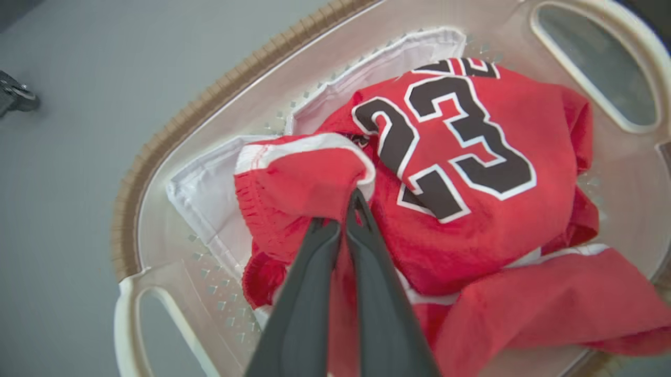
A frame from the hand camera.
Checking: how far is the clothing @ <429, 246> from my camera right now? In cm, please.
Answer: 12.8 centimetres
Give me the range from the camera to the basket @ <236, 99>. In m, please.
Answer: 0.153 metres
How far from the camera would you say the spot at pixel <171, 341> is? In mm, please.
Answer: 130 millimetres
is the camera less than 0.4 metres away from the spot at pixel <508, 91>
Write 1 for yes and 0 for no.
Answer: 1
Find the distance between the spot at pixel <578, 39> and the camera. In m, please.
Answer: 0.144 metres
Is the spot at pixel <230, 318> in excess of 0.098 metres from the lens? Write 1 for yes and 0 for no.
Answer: 1
